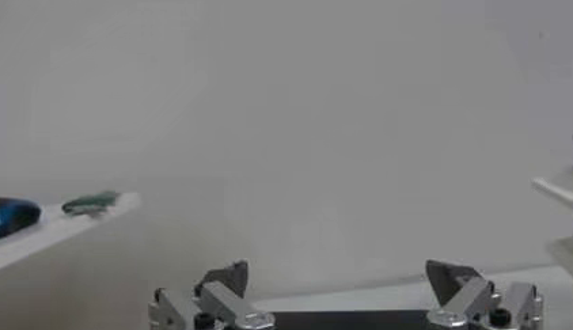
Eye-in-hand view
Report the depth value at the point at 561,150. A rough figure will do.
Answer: About 24 in
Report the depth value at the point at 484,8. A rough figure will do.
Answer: About 23 in
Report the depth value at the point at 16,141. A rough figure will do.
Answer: About 29 in
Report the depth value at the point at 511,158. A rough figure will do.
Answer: About 24 in
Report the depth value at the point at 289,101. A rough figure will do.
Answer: About 25 in
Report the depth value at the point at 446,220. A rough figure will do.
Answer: About 25 in
